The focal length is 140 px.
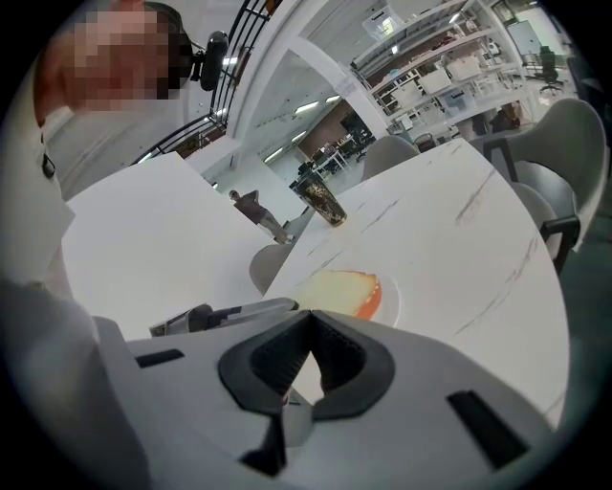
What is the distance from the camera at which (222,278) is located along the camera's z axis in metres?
0.98

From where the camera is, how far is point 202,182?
1.12m

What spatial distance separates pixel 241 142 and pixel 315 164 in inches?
115.04

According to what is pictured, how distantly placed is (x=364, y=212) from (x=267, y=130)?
4.70 metres

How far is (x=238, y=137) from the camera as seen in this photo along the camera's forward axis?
8.820ft

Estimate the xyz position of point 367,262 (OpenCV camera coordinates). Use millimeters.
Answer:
(121, 42, 282)

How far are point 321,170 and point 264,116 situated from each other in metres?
2.87

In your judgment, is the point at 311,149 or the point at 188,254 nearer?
the point at 188,254

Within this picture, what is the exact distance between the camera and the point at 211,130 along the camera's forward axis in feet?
8.75

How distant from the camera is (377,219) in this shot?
34.9 centimetres

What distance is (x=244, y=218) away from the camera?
131.4cm

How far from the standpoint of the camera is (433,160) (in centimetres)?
31.0

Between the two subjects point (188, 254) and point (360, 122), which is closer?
point (188, 254)

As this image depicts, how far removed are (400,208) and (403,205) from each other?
0.43 inches

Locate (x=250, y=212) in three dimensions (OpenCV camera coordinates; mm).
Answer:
(-1226, -617, 2886)

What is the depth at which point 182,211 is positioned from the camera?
93.7 centimetres

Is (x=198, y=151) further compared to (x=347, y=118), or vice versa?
(x=347, y=118)

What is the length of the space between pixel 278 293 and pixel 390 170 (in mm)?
597

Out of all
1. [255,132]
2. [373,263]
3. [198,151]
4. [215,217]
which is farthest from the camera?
[255,132]

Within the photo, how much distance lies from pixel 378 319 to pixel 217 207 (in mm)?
1411

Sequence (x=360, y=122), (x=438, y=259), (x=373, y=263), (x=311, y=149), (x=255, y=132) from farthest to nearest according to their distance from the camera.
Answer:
1. (x=311, y=149)
2. (x=360, y=122)
3. (x=255, y=132)
4. (x=373, y=263)
5. (x=438, y=259)

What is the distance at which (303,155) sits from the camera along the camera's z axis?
502.8cm

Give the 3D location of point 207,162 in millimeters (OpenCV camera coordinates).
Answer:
(-2080, -1660, 2418)
